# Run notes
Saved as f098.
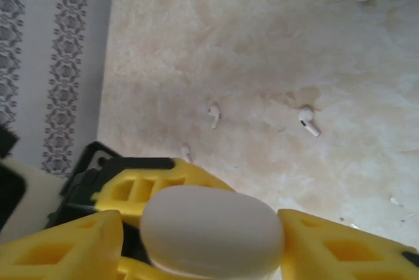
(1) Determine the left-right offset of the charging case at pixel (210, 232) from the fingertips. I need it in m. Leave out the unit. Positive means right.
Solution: +0.003
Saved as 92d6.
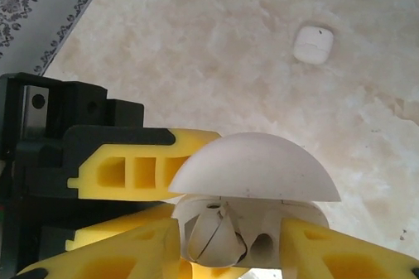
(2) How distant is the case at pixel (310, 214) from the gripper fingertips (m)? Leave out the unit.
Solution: 0.024
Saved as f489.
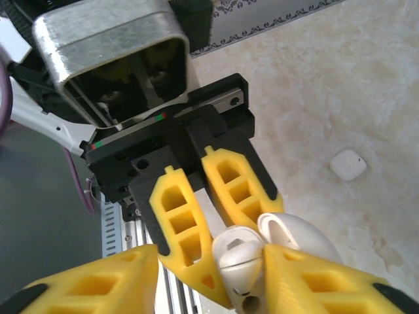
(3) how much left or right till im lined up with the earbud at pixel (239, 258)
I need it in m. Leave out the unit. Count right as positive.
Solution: +0.009
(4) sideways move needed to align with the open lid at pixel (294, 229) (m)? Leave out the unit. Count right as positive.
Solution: +0.029
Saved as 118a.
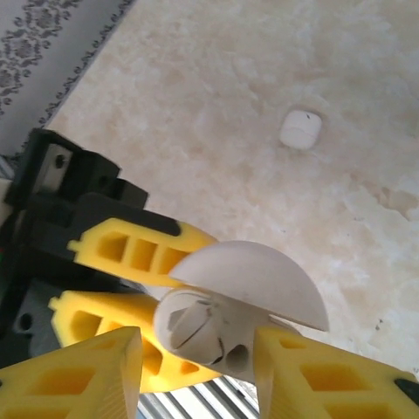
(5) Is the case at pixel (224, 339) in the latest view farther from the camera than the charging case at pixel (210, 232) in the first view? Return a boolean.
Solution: True
